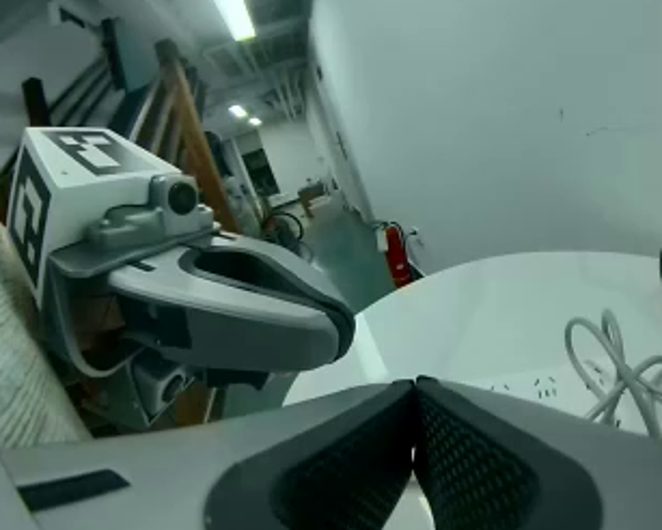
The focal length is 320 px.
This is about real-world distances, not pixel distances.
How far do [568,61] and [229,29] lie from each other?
2.754 metres

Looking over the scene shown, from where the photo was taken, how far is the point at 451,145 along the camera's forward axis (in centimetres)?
90.4

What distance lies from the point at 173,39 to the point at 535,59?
2.953 meters

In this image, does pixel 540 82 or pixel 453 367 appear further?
pixel 540 82

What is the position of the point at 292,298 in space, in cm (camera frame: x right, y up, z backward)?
(-1.6, -1.3, -13.4)

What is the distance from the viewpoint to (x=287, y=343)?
0.123 m

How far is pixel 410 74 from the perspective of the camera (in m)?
0.993

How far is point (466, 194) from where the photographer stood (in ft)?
3.075

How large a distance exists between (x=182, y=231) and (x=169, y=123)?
2360 mm

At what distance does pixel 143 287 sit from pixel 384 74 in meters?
1.411

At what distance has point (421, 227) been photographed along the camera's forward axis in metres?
1.604

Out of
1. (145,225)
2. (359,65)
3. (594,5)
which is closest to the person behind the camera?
(145,225)

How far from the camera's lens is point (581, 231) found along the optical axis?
48.8 centimetres

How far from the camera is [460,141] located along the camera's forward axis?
33.12 inches

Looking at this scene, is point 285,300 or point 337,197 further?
point 337,197

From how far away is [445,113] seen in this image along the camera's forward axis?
2.826 feet

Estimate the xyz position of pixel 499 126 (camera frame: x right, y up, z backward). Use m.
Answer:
(0.372, 0.315, -0.619)

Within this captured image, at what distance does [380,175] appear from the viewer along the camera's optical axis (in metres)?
2.079

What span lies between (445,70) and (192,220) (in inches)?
33.42

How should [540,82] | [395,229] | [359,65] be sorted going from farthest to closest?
[395,229]
[359,65]
[540,82]

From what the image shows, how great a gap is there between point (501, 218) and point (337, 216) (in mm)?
3496

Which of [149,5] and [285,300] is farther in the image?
[149,5]

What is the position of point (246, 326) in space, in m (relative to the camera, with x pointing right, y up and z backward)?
(-0.031, -0.022, -0.121)
